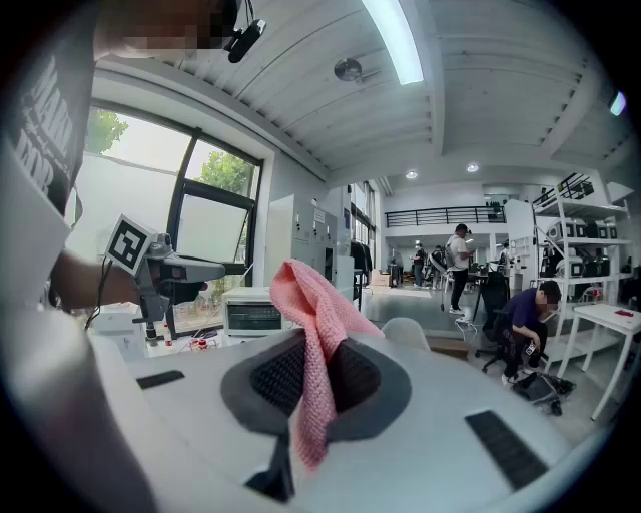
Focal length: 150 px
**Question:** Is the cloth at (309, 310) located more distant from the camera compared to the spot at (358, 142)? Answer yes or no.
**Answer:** No

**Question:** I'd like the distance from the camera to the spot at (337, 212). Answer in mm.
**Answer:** 3070 mm

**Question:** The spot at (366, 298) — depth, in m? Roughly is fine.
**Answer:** 3.67 m

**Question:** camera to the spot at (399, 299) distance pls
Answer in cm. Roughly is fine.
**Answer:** 343 cm

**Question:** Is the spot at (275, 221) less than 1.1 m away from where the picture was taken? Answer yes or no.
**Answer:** No

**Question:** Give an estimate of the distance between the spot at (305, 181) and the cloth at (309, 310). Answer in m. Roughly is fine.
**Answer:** 2.44 m

